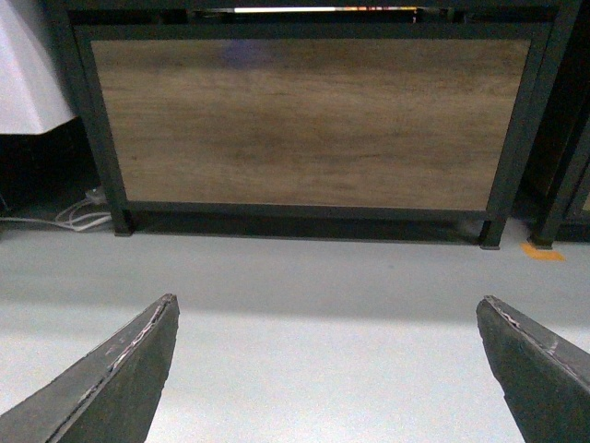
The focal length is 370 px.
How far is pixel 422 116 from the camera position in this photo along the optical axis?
2.789 ft

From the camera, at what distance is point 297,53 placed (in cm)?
79.6

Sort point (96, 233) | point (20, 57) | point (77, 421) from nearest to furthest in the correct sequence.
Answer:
1. point (77, 421)
2. point (20, 57)
3. point (96, 233)

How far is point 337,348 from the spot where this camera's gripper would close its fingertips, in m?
0.680

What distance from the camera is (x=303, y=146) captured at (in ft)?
2.973

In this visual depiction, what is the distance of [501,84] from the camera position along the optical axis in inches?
31.66

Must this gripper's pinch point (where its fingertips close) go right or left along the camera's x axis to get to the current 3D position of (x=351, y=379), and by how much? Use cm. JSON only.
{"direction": "right", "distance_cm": 9.6}

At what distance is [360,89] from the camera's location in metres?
0.827

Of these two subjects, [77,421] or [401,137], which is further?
[401,137]

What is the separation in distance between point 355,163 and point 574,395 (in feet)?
2.879

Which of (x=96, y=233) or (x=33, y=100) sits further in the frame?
(x=96, y=233)

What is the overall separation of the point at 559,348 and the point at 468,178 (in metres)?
0.939

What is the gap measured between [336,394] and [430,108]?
64.4 cm

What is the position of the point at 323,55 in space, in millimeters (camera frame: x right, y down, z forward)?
(62, -370, 797)

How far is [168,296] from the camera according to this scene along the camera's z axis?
9.8cm

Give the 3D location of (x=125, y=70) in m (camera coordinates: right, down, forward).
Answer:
(-0.391, -0.359, 0.843)

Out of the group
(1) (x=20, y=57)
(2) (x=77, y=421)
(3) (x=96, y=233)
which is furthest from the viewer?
(3) (x=96, y=233)

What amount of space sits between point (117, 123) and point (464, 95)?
0.830 m

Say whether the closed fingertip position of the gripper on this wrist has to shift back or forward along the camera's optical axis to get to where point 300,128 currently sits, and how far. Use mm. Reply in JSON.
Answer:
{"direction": "forward", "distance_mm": 782}

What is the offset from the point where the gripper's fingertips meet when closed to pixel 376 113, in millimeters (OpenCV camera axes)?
(182, -283, 752)

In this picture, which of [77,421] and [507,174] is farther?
[507,174]

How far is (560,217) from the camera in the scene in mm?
1013

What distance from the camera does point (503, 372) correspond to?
0.290 feet

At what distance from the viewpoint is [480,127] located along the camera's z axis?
854mm

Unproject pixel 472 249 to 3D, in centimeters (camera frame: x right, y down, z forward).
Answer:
(49.8, 6.7, 102.4)

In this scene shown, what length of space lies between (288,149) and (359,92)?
0.699 ft

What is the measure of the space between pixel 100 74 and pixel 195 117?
239mm
